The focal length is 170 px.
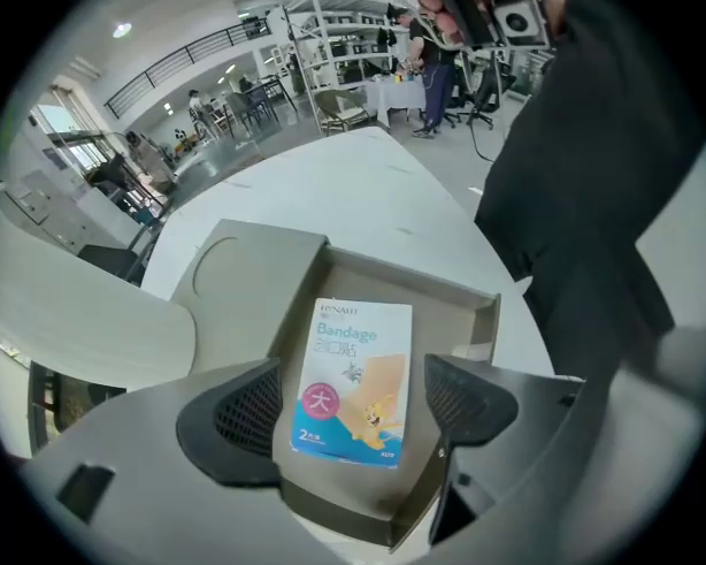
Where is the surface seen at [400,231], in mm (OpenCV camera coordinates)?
(61, -65, 212)

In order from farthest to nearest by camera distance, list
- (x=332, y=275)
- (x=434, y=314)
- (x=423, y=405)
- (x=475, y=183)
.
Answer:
(x=475, y=183) → (x=332, y=275) → (x=434, y=314) → (x=423, y=405)

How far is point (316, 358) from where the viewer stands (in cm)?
13.9

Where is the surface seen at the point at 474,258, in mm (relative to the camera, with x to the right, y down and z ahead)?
(144, -28, 179)

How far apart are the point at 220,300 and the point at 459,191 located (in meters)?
1.829

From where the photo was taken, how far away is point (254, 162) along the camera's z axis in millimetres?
1687

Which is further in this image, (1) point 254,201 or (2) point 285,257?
(1) point 254,201

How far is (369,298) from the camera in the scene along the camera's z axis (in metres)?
0.170

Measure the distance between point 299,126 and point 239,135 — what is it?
1.254 metres

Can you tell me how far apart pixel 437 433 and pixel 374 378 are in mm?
76

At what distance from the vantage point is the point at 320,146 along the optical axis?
357mm

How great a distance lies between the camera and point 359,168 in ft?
0.938

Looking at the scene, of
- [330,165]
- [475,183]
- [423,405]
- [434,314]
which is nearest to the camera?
[423,405]

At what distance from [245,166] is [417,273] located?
8.103 feet

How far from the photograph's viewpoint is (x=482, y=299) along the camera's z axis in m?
0.128

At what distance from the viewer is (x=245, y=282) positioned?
0.160 metres

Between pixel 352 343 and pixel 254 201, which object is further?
pixel 254 201

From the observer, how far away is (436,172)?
57.62 inches

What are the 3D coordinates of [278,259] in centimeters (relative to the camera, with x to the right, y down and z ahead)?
(-7.4, -2.3, 16.5)

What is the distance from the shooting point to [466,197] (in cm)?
128.6

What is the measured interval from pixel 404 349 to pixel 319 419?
0.089 metres

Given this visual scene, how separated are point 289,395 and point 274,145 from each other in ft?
10.059

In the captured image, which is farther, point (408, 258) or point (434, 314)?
point (408, 258)
